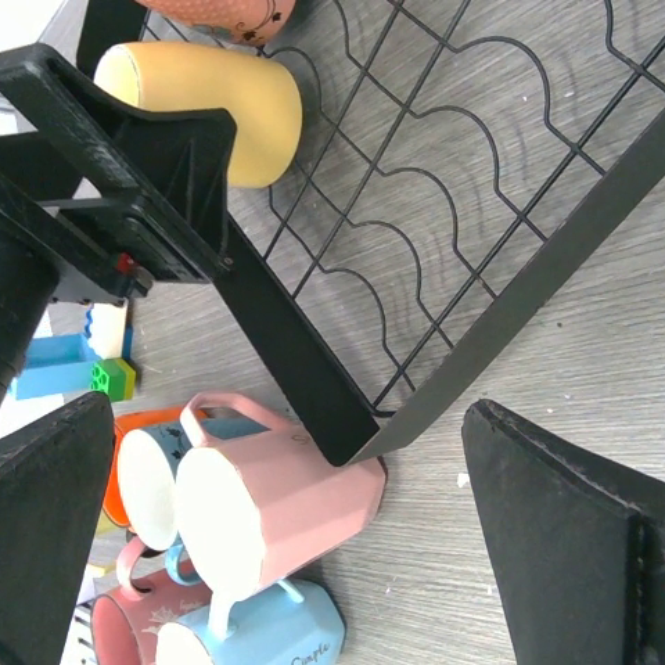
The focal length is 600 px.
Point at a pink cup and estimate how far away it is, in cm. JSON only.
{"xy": [270, 506], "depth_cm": 30.3}
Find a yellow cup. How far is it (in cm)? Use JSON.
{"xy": [161, 75], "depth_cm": 32.1}
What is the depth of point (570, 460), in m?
0.100
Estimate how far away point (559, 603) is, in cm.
9.6
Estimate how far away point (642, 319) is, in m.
0.261
